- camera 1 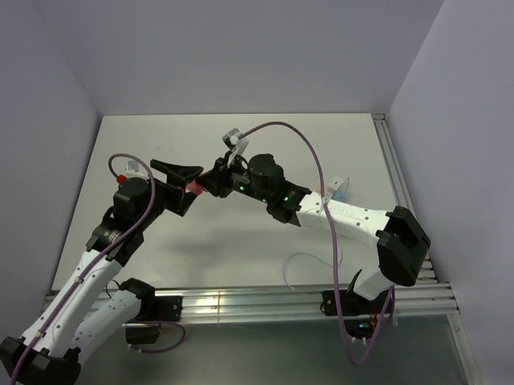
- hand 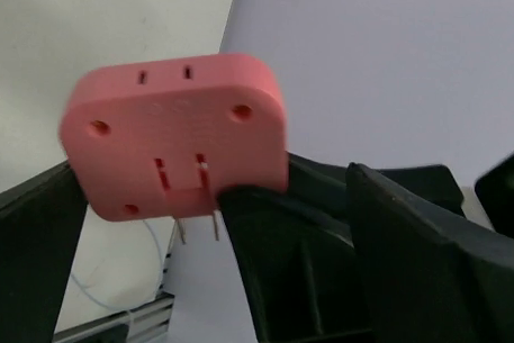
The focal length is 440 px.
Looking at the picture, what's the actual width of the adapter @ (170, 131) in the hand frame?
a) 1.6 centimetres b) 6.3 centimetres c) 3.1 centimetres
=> b
